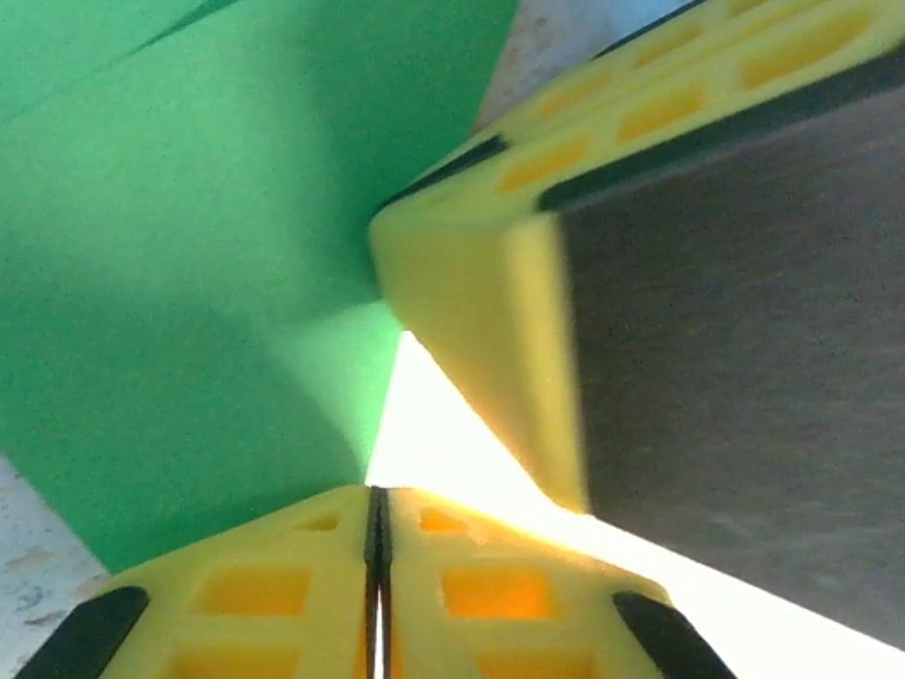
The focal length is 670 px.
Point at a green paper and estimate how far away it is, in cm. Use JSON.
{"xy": [128, 275], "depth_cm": 7.8}
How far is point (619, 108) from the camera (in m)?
0.07
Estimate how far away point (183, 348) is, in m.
0.08
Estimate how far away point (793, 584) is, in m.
0.06
